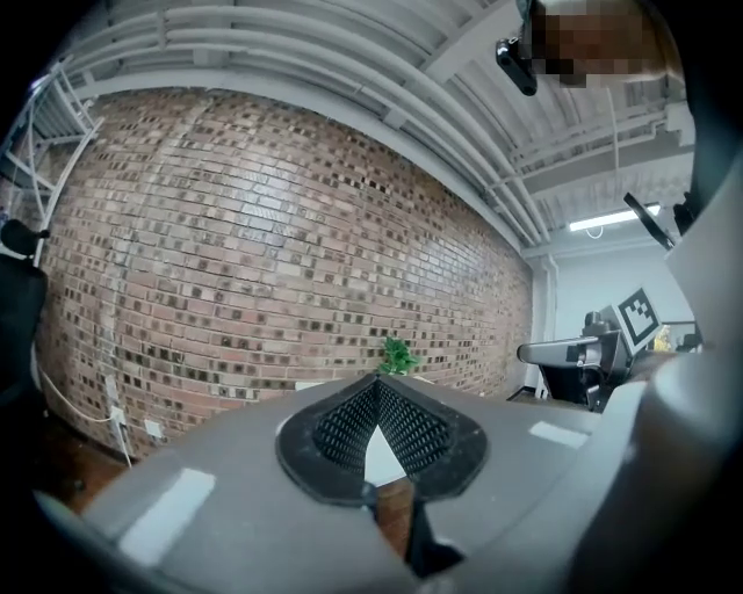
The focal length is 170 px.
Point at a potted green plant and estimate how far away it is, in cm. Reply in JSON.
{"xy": [398, 360], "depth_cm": 87.7}
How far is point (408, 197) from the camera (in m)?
1.150
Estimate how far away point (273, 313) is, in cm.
72.7
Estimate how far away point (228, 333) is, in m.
0.623
